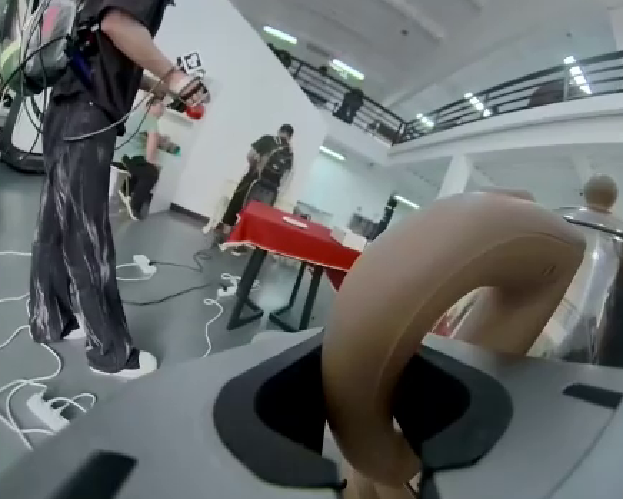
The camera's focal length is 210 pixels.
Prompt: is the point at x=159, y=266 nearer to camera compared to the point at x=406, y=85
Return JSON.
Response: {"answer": true}

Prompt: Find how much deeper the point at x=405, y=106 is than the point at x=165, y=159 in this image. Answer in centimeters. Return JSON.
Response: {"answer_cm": 306}

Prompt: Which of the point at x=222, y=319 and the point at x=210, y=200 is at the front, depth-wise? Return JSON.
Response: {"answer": "point at x=222, y=319"}

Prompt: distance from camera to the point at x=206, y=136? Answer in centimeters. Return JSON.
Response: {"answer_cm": 266}

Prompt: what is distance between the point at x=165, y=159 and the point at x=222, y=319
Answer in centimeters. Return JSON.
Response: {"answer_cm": 213}

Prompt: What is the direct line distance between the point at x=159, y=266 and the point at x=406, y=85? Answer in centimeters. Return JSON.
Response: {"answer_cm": 672}

